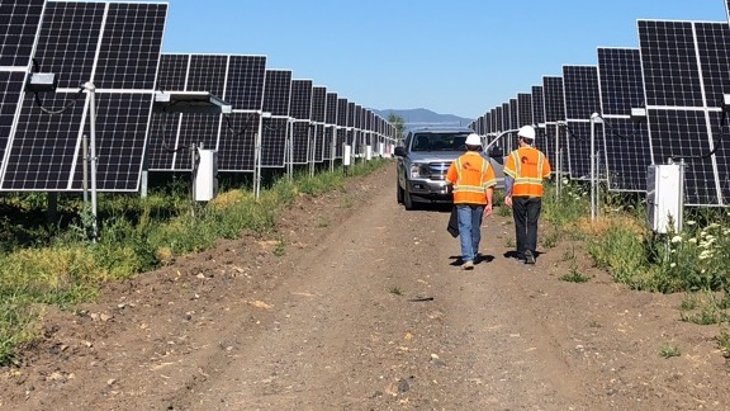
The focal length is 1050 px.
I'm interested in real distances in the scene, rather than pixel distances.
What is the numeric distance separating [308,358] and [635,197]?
1644 cm

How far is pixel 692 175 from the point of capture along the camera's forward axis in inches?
736

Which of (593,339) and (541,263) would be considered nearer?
(593,339)

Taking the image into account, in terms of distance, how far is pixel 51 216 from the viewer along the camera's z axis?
18.6 meters

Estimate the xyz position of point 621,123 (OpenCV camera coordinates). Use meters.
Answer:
(6.17, -1.96, 24.70)

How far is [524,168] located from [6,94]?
23.8 ft

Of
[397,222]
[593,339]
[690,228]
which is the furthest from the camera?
[397,222]

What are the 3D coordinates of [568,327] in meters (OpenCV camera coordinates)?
(2.11, 1.27, 10.81)

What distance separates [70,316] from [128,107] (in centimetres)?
1156

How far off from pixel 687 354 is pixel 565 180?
21.8m

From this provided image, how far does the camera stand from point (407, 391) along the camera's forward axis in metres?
8.19

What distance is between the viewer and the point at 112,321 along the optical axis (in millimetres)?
10961

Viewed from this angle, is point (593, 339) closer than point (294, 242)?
Yes

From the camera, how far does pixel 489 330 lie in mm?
10817

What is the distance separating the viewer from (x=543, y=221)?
2293cm

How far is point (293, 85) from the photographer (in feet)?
145

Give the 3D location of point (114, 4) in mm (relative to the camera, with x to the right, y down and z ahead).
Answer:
(-5627, -4597, 24783)

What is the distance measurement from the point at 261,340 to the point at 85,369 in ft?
5.77

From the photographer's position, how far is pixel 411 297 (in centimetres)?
1299

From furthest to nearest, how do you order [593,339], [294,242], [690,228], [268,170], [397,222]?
1. [268,170]
2. [397,222]
3. [294,242]
4. [690,228]
5. [593,339]

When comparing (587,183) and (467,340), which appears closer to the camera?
(467,340)

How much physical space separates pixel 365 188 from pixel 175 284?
90.3ft

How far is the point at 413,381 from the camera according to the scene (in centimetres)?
854
